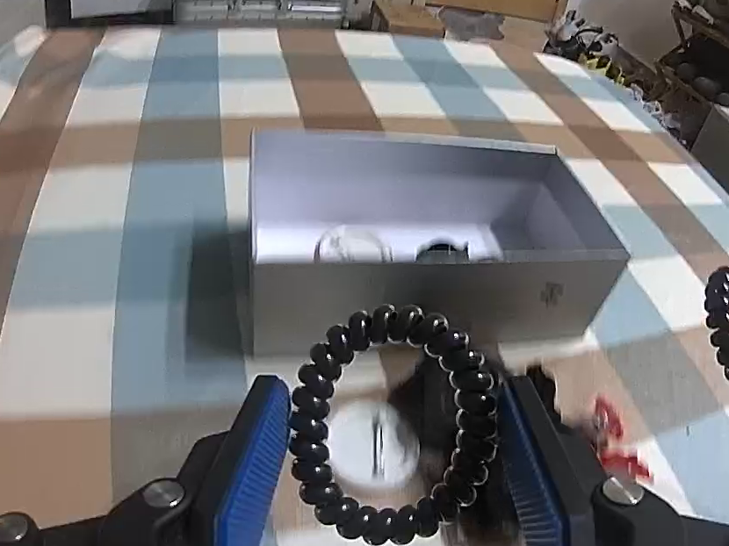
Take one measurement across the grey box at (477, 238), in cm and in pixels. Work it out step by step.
True span ≈ 20.0 cm
Endpoints: (251, 243), (616, 236)
Span in pixels = √((616 − 251)² + (243 − 236)²) = 365 px
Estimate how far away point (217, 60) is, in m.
0.47
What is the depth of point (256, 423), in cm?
9.7
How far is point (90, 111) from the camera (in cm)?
37.4
